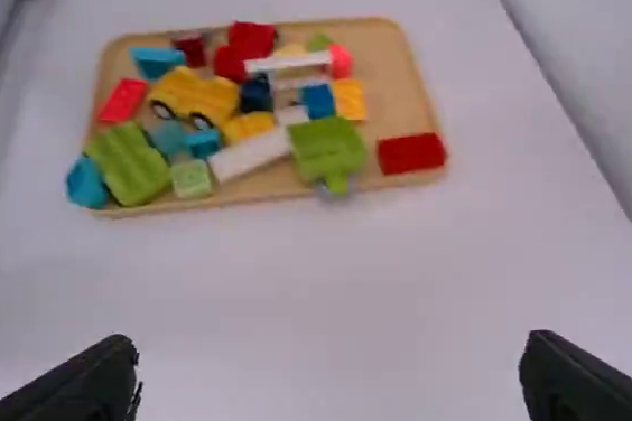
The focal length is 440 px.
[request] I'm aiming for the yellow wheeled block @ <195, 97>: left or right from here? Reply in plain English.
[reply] Should be left.
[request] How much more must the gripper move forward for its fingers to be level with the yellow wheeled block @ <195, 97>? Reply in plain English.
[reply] 41 cm ahead.
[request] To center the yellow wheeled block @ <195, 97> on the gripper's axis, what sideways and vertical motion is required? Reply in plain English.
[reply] Shift 15 cm left and 4 cm down.
